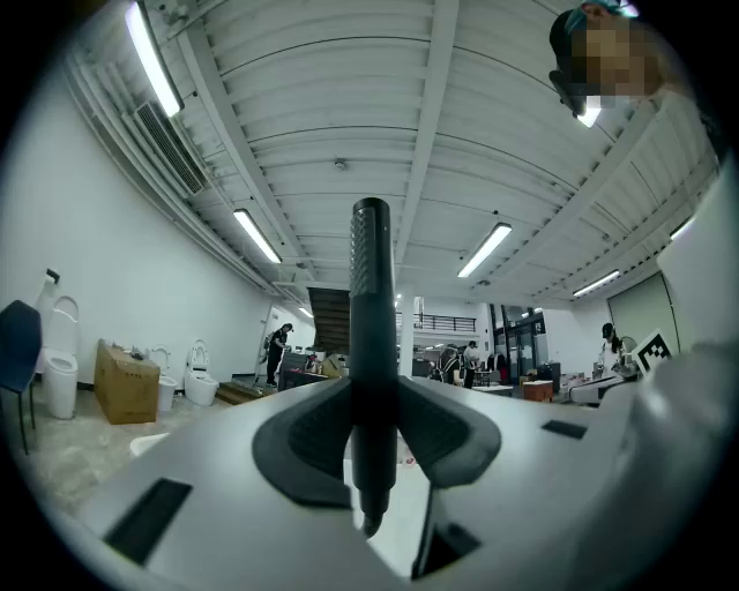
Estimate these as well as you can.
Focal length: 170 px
- How much is the distance from pixel (501, 312) to pixel (342, 164) (meters)?
- ~7.86 m
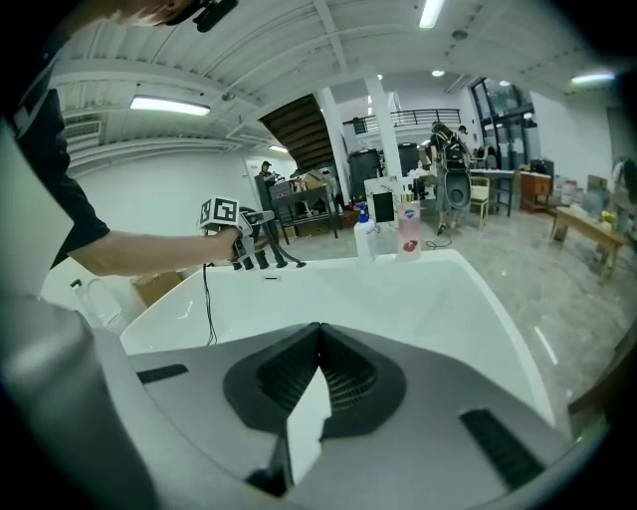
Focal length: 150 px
- How much is the distance from pixel (378, 118) to pixel (287, 311) (meters)?
- ~2.79 m
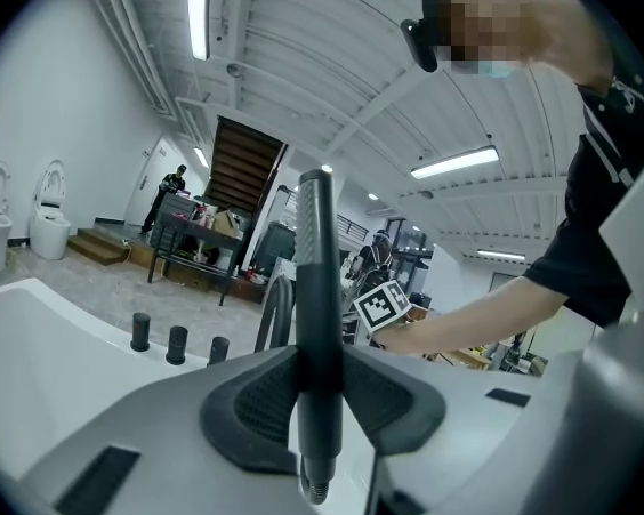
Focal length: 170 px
- How much is the distance from pixel (401, 266) to pixel (199, 348) (meters)?
- ~7.70 m
